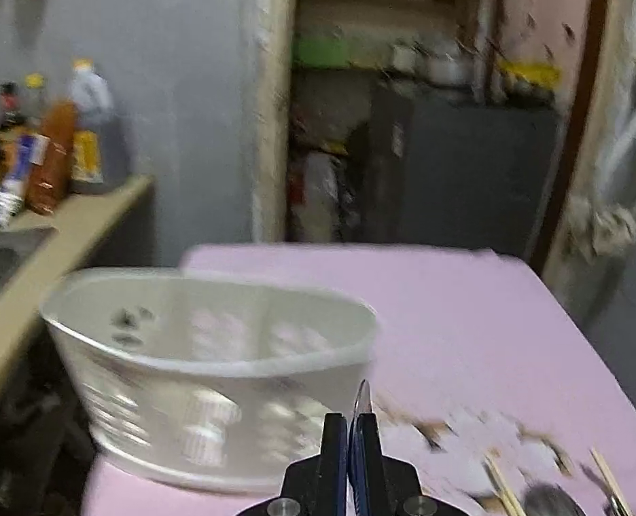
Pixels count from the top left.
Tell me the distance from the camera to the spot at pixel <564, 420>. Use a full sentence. The spot at pixel <564, 420> is at a depth of 31.3 centimeters.
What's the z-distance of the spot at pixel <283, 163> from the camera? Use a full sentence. The distance from the camera to the spot at pixel <283, 163> is 84.3 centimeters.
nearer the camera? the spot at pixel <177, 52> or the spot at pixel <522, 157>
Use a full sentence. Comparing how far the spot at pixel <177, 52> and the spot at pixel <522, 157> are from the camera, the nearer is the spot at pixel <177, 52>.
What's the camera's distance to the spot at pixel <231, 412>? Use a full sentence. The estimated depth of the spot at pixel <231, 412> from the camera is 20.3 centimeters.
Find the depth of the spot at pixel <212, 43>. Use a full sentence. The range from the camera to the spot at pixel <212, 43> is 66.9 centimeters.
